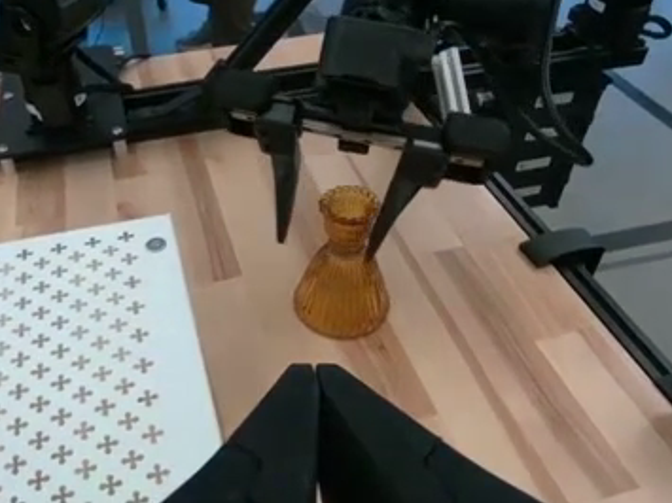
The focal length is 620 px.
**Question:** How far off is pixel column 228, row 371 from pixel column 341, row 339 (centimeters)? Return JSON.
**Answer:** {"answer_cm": 8.7}

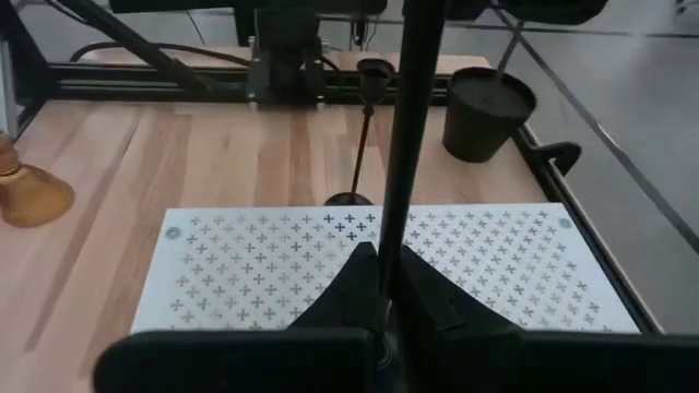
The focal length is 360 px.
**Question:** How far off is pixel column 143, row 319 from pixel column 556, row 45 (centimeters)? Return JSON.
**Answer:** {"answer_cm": 344.5}

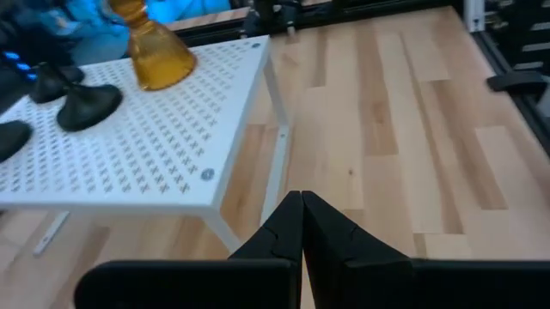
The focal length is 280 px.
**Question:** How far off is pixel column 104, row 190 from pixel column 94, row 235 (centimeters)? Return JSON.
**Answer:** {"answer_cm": 20.5}

